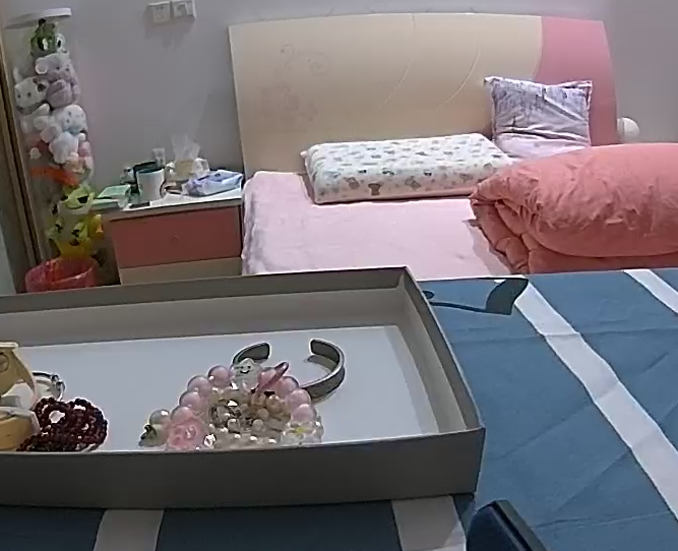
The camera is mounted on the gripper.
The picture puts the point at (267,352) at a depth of 0.39 m.
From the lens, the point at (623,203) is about 1.17 m away.
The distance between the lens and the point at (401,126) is 2.25 m.
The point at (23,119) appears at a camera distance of 1.95 m.
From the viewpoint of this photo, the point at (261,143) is 2.22 m away.
